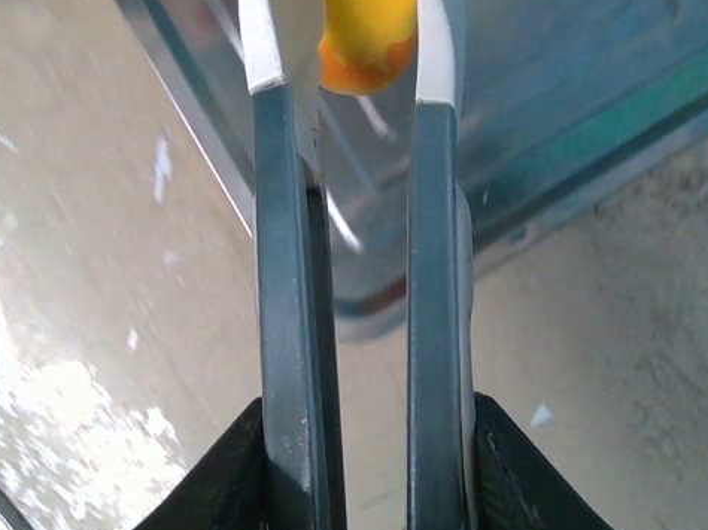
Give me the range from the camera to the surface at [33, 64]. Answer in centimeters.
That's 28.4 centimeters.
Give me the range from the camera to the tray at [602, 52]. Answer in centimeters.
That's 32.8 centimeters.
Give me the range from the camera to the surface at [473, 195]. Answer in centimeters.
That's 31.8 centimeters.
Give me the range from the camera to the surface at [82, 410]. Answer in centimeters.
That's 29.1 centimeters.
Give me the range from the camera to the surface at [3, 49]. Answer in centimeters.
That's 28.2 centimeters.
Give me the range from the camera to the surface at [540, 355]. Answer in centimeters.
That's 32.6 centimeters.
